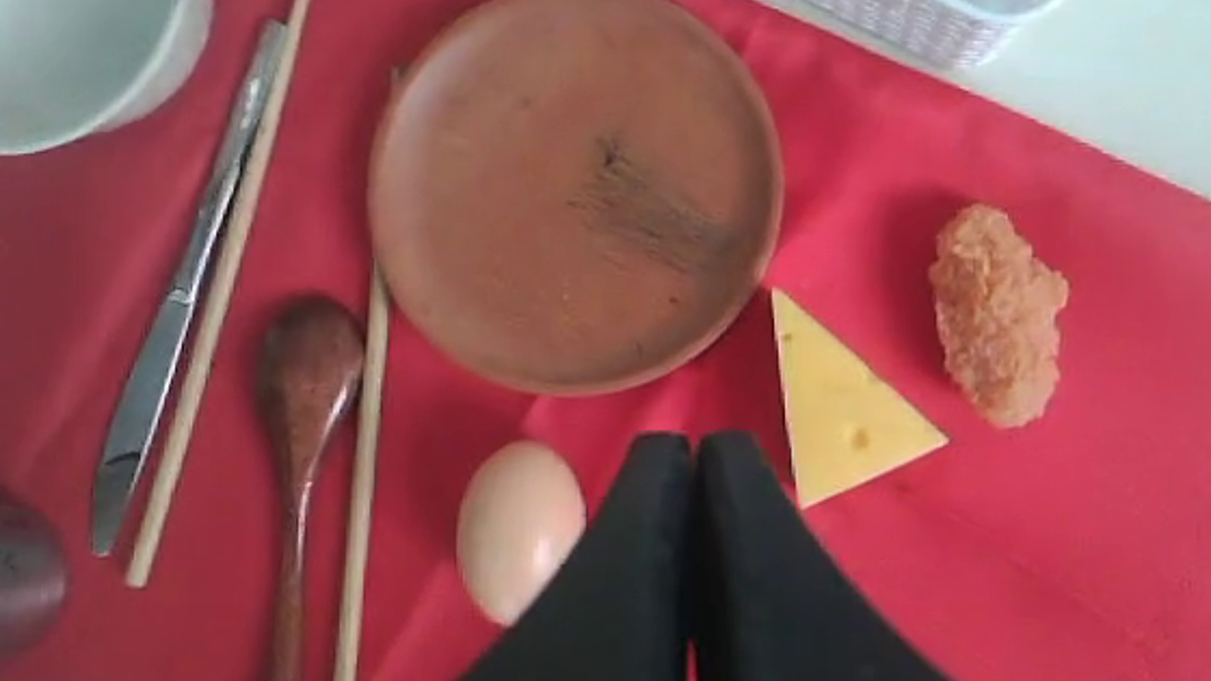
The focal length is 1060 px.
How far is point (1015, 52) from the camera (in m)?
0.376
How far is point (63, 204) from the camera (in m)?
0.418
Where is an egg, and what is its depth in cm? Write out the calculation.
Pixel: (522, 528)
Endpoints: (466, 584), (564, 461)
Apparent size = √((564 − 466)² + (584 − 461)²) = 157 px
True size ≈ 4.9 cm
Depth = focal length × true size ÷ apparent size = 1060 × 4.9 ÷ 157 = 33.1 cm
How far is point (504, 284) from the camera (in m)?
0.382
